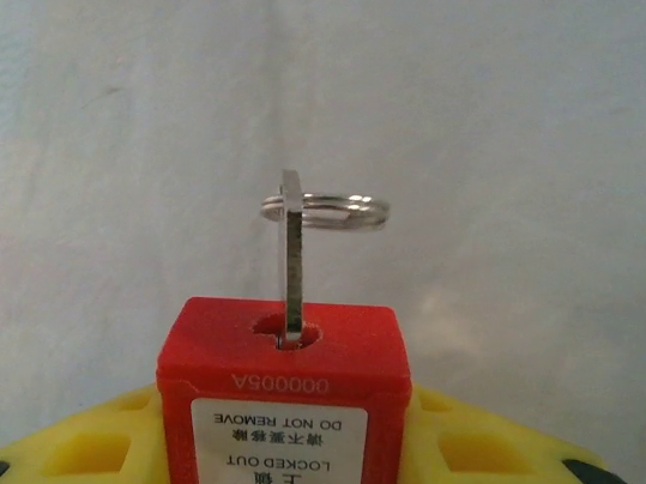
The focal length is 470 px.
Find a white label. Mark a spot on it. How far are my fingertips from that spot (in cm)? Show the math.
Where the fingertips would meet: at (284, 413), depth ≈ 9.3 cm
White label: at (276, 461), depth ≈ 7.2 cm
Forward = object depth − fingertip depth = 7.2 − 9.3 = -2.1 cm
Right of the fingertips ≈ -0.1 cm
Down from the fingertips ≈ 0.0 cm
Total distance = √(forward² + right² + down²) = √((-2.1)² + (-0.1)² + 0.0²) = 2.1 cm
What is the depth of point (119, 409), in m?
0.08
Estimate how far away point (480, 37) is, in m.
0.11
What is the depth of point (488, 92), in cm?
11.0
